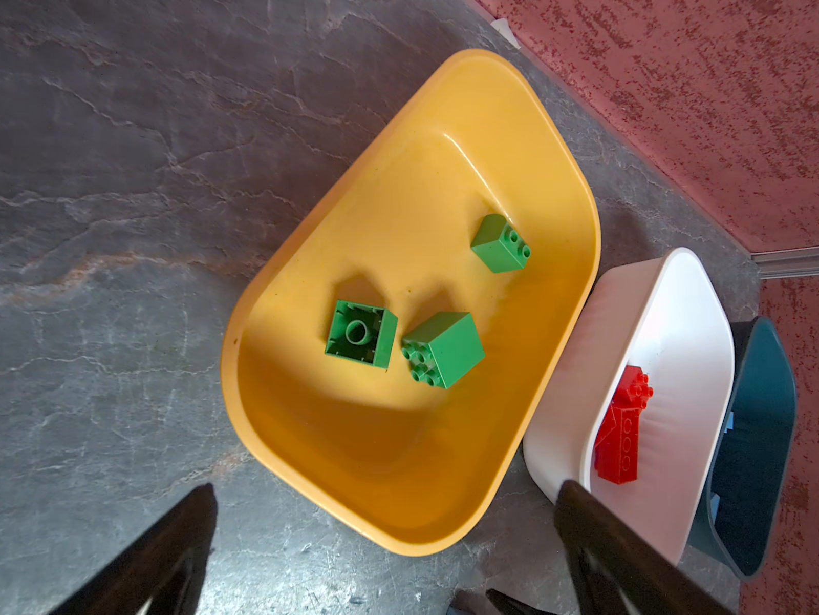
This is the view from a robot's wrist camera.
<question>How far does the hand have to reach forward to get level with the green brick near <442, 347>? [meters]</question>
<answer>About 0.119 meters along the axis.</answer>
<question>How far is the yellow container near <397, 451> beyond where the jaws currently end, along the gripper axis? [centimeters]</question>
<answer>Approximately 10.4 centimeters.</answer>
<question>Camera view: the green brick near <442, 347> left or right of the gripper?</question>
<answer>Right, no doubt.</answer>
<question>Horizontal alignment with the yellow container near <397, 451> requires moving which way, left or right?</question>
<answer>The answer is right.</answer>
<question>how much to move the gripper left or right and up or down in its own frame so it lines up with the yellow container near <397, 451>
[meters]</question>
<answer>Move 0.010 meters to the right and 0.097 meters down.</answer>
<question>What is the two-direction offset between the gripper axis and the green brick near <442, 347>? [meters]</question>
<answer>To center the green brick near <442, 347> on the tool axis, the gripper moves 0.037 meters to the right and 0.030 meters down.</answer>
